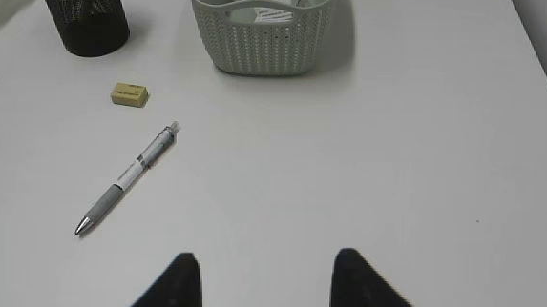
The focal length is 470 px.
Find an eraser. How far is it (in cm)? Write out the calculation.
Pixel: (127, 93)
Edge pixels: (112, 92), (148, 97)
Span in the image = √((148 − 112)² + (97 − 92)²) = 36 px
Real span ≈ 3.7 cm
Distance = focal length × real span / span in the image = 470 × 3.7 / 36 = 48.3 cm
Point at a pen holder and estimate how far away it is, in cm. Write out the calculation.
Pixel: (86, 10)
Edge pixels: (54, 22), (119, 0)
Span in the image = √((119 − 54)² + (22 − 0)²) = 69 px
Real span ≈ 7.5 cm
Distance = focal length × real span / span in the image = 470 × 7.5 / 69 = 51.1 cm
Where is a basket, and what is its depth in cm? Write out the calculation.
Pixel: (247, 45)
Edge pixels: (199, 27), (327, 27)
Span in the image = 327 − 199 = 128 px
Real span ≈ 13.1 cm
Distance = focal length × real span / span in the image = 470 × 13.1 / 128 = 48.1 cm
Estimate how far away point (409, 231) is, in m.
0.394
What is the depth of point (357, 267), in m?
0.107
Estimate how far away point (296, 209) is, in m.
0.409
